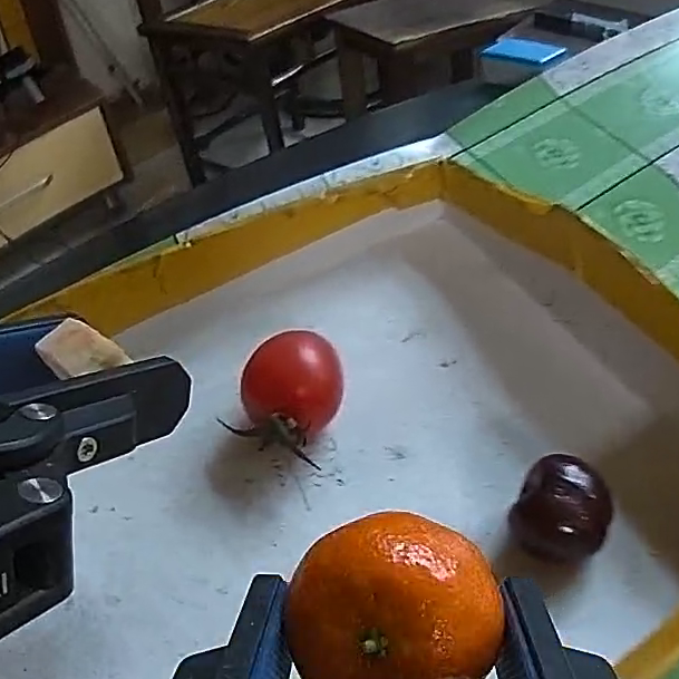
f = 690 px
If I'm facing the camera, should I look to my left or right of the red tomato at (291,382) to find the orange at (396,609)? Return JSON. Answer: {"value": "left"}
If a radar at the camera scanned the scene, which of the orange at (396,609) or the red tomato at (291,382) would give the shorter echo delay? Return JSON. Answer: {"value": "the orange"}
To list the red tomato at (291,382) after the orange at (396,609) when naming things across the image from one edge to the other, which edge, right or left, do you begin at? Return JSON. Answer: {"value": "right"}
